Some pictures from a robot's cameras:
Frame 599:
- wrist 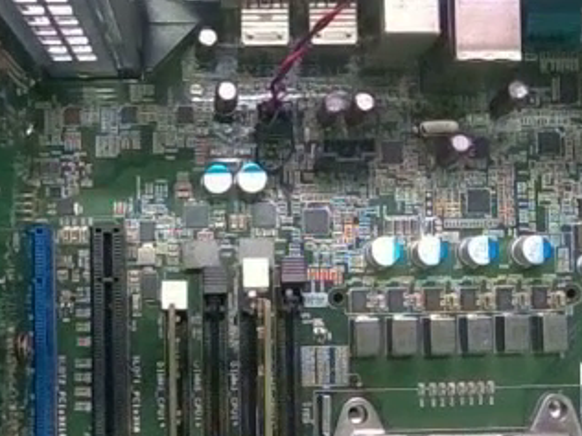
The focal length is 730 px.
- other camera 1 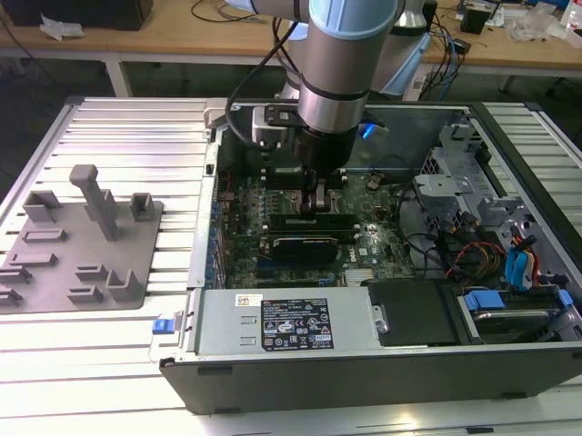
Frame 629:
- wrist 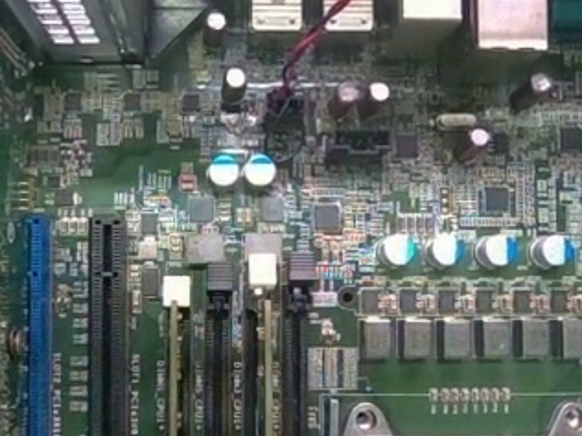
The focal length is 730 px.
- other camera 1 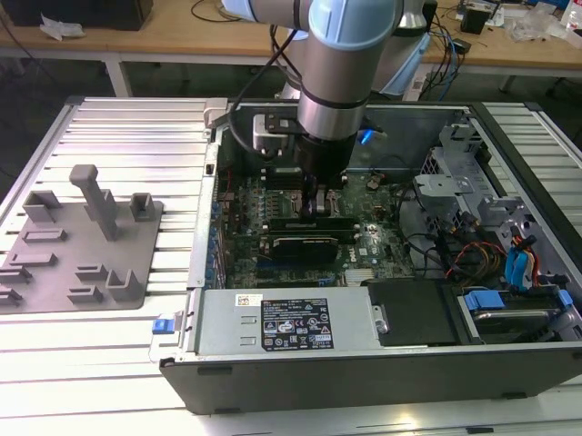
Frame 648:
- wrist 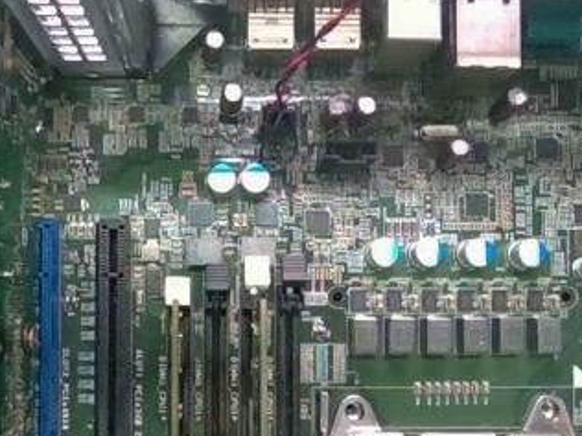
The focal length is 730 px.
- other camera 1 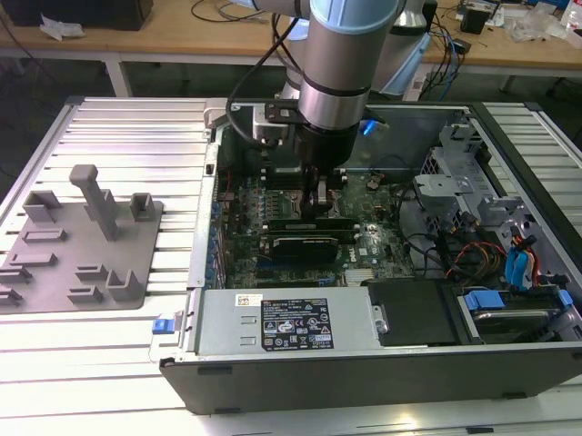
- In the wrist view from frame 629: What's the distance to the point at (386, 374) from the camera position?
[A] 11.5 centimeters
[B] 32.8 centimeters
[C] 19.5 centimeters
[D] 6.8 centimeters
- [C]
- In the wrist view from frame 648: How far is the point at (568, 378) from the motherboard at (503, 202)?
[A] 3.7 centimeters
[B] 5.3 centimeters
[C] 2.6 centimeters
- [B]
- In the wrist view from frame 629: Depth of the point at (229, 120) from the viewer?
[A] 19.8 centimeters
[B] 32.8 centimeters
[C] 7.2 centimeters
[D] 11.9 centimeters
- [A]
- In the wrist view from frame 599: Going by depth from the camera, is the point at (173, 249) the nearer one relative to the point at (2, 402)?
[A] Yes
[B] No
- [B]
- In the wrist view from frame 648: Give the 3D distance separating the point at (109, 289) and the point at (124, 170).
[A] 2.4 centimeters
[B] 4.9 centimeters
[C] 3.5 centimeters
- [C]
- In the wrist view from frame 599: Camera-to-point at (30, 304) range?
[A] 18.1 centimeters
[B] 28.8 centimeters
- [A]
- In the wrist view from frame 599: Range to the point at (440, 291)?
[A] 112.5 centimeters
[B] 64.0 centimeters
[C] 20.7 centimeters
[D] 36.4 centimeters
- [C]
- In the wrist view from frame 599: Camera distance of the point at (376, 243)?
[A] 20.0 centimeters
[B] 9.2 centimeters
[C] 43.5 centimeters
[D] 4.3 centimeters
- [A]
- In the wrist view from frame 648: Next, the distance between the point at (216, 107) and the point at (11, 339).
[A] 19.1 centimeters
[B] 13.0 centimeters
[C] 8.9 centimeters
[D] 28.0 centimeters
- [C]
